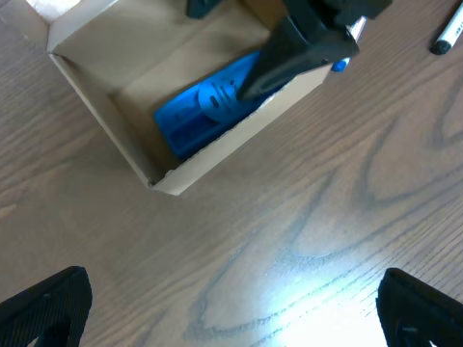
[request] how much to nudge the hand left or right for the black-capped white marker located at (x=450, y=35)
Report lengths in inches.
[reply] 8.7 to the right
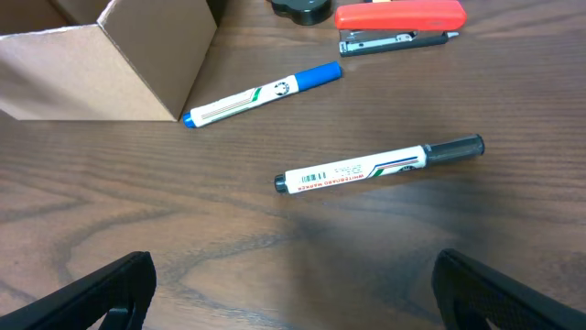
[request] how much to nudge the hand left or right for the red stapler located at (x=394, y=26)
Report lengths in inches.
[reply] 3.3 to the right
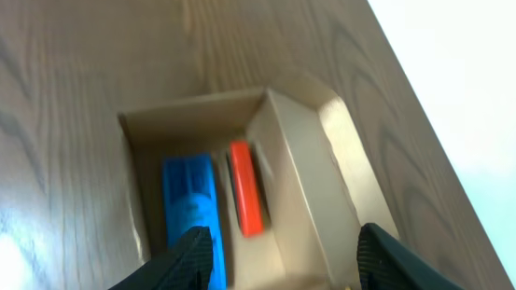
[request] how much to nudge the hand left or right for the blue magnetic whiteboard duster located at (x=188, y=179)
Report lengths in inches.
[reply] 4.0 to the left
